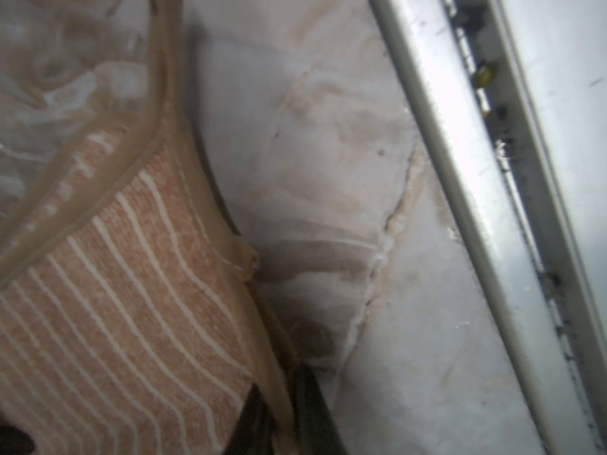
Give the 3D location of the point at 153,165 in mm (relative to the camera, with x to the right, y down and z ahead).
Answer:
(-46, -18, 75)

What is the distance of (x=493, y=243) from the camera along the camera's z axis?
0.233 feet

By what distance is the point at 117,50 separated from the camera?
0.232ft

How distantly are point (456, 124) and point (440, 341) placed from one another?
0.191 feet

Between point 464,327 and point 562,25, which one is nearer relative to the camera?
point 562,25

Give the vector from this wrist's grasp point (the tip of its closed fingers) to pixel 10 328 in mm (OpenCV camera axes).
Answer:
(-122, -11, 7)

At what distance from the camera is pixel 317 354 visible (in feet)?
0.288

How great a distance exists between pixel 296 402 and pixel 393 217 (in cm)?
5.9

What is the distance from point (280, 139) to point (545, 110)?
2.45 inches

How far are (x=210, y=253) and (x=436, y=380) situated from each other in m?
0.082

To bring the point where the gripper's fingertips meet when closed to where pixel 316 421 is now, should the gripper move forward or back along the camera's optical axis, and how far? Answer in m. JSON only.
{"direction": "back", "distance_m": 0.028}

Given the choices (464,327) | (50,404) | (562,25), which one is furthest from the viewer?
(50,404)

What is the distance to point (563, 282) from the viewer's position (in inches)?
2.79

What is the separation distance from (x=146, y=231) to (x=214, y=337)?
0.137ft

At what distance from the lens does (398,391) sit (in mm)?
87

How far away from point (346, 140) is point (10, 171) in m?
0.121

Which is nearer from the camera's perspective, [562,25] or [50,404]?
[562,25]

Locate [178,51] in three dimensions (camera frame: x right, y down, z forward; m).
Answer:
(-0.034, -0.045, 0.068)

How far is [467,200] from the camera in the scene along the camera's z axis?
0.069m

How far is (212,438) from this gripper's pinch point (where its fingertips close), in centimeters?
4.5

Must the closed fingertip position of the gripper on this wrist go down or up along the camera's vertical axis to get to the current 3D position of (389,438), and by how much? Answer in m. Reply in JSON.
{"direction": "down", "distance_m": 0.020}

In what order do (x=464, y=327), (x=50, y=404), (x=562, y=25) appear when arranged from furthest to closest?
(x=50, y=404) > (x=464, y=327) > (x=562, y=25)

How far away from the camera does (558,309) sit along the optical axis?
0.073 meters

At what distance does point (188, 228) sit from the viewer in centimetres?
7.9

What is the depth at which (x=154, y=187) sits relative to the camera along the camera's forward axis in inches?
3.03

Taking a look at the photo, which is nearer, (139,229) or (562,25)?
(562,25)

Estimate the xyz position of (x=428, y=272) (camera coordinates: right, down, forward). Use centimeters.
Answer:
(3.5, 1.2, 7.5)
